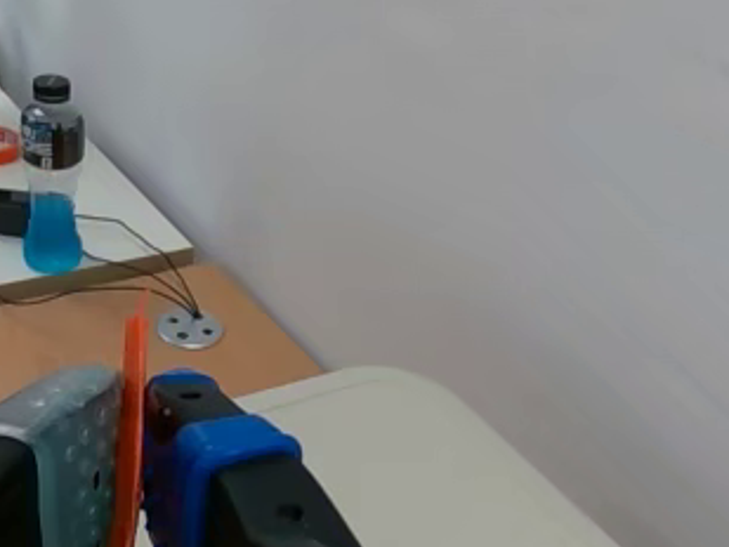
Pixel (579, 298) closer than pixel (314, 368)? yes
What's the depth to pixel (251, 302)? In inches, please. 42.2
Quick check: how far is pixel (251, 302) from pixel (579, 298)? In inches, please. 17.9
Report the depth value at pixel (437, 119). In inches, please. 31.6
